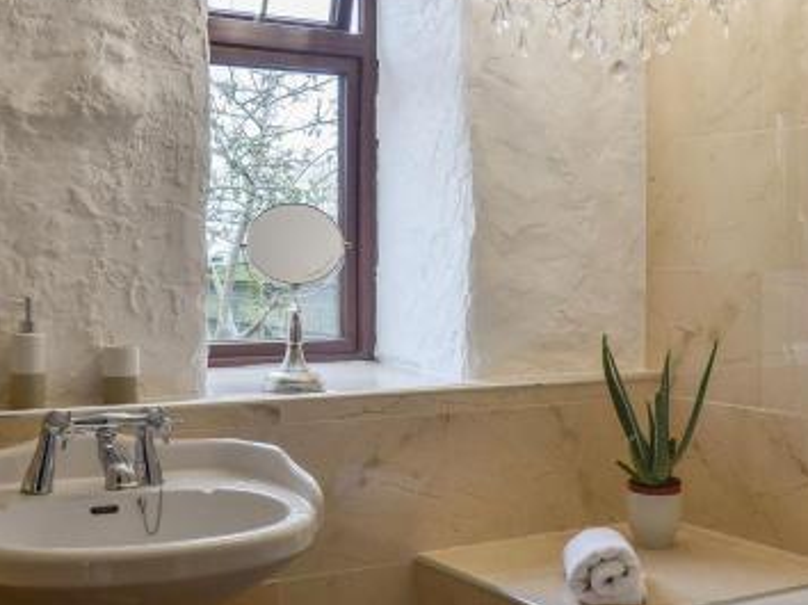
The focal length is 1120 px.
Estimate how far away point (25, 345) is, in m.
1.990
